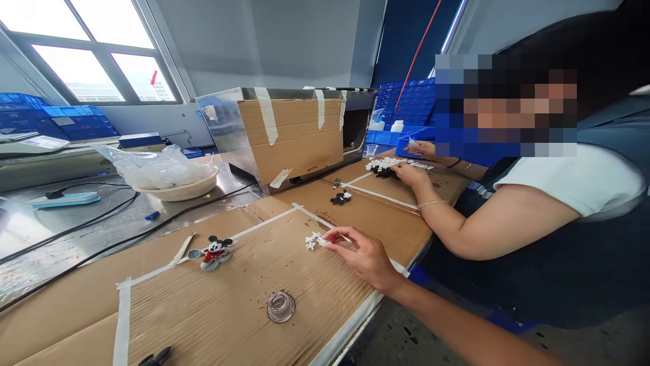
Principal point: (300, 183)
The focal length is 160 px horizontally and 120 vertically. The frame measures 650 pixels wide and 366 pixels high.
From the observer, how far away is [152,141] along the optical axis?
1.00 m

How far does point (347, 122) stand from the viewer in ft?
2.40

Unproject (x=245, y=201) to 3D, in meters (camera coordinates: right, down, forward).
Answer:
(-0.183, 0.082, 0.530)

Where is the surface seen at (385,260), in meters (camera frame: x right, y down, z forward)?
(0.123, 0.150, 0.230)

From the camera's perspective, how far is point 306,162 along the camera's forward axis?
52.5 centimetres

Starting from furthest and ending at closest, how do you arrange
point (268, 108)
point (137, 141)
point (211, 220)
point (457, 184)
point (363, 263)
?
1. point (137, 141)
2. point (457, 184)
3. point (211, 220)
4. point (268, 108)
5. point (363, 263)

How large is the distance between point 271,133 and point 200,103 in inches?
14.24

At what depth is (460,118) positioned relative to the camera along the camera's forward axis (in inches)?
28.91

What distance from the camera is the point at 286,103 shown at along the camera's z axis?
0.40m

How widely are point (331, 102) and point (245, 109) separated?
287 mm

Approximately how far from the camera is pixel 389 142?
41.15 inches

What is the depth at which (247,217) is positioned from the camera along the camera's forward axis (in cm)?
44.8

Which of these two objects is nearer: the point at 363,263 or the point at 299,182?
the point at 363,263

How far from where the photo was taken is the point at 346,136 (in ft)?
2.63

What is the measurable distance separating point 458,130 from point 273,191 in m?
0.94

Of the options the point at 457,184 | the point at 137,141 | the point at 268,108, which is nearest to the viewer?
the point at 268,108

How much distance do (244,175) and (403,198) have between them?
63.9cm

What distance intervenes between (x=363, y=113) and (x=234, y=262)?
0.83 metres

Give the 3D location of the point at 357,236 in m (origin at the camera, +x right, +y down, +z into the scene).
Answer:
(0.087, 0.108, 0.243)

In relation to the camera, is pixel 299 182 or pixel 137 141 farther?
pixel 137 141

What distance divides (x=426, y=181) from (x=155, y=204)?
0.87m

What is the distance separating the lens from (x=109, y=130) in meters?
2.08

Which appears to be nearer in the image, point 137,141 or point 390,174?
point 390,174
